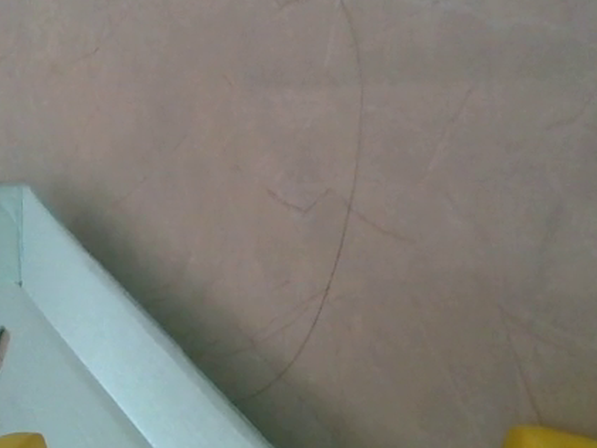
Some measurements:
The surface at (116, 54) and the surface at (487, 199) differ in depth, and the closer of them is the surface at (487, 199).
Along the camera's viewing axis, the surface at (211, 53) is 119 mm out.
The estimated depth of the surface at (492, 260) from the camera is 93 mm.
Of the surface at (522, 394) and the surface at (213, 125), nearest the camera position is the surface at (522, 394).
